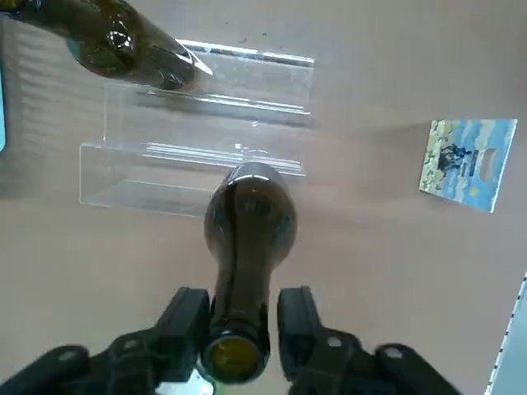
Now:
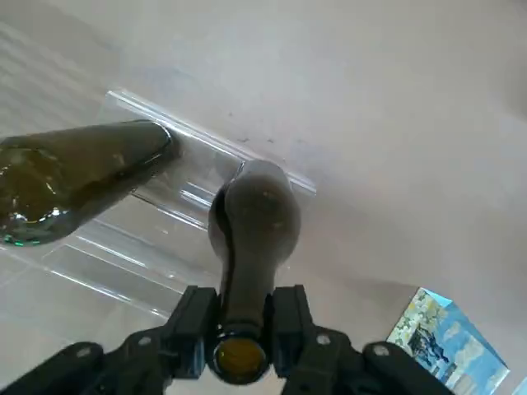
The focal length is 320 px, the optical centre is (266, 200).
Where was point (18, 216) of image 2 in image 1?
[110, 31]
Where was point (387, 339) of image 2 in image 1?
[420, 184]
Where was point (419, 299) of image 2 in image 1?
[434, 129]
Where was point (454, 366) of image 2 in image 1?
[477, 152]
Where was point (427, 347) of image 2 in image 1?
[452, 157]
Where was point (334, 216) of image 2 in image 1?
[337, 81]
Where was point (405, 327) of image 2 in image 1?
[431, 158]
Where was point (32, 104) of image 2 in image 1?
[74, 69]
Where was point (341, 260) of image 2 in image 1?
[356, 119]
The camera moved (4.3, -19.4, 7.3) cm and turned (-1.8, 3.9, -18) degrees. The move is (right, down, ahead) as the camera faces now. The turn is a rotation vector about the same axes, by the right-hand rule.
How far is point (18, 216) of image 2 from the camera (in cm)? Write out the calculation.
Match in image 1: (110, 31)
Lens distortion: small
Without the rotation = (110, 31) rotated by (1.8, -3.9, 18) degrees = (145, -33)
Shift in y = -33 - 216 = -249 px
Pixels from centre = -33 - 200 = -233 px
Depth = (focal length * move down - pixels from centre * move ahead) / shift = (320 * (-19.4) - (-233) * 7.3) / (-249) = (-6208 - (-1700.9)) / (-249) = -4507.1 / (-249) = 18.1 cm
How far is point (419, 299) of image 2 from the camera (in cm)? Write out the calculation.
Match in image 1: (434, 129)
Lens distortion: small
Without the rotation = (434, 129) rotated by (1.8, -3.9, 18) degrees = (423, 172)
Shift in y = 172 - 299 = -127 px
Pixels from centre = 172 - 200 = -28 px
Depth = (focal length * move down - pixels from centre * move ahead) / shift = (320 * (-19.4) - (-28) * 7.3) / (-127) = (-6208 - (-204.4)) / (-127) = -6003.6 / (-127) = 47.3 cm
